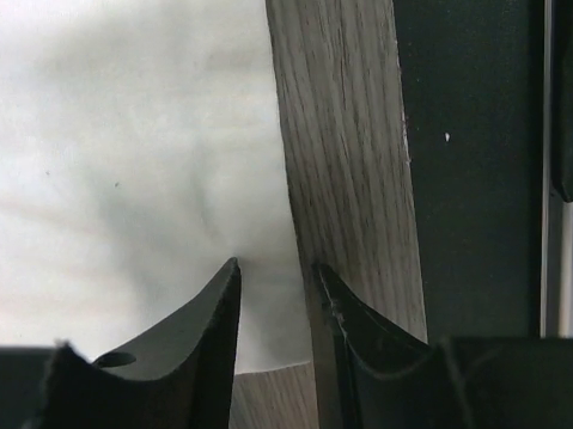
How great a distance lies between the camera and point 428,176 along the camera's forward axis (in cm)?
14.8

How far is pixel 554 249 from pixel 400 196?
0.05 metres

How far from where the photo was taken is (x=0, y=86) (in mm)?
136

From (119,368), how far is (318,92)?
10.3 centimetres

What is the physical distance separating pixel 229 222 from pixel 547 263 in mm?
105

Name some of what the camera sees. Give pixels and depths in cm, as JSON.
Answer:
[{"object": "black rail", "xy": [469, 123], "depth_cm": 14.0}]

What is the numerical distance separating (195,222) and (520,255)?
0.357ft

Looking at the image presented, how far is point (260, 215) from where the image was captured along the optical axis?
0.15 m

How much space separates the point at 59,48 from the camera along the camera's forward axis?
5.24 inches

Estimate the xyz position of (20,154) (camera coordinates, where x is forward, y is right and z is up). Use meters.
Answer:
(0.142, -0.081, 0.018)

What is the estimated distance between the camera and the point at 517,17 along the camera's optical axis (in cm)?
12.6

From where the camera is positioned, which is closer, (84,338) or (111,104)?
(111,104)

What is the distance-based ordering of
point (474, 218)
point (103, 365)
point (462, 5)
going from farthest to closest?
point (474, 218)
point (462, 5)
point (103, 365)

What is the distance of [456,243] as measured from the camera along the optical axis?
0.513 ft

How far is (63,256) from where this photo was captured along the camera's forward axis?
15.5 centimetres

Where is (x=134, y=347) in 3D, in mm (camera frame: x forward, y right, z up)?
(80, -26, -23)

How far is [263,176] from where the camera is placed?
0.462 feet

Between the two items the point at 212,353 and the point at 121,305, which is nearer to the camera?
the point at 212,353
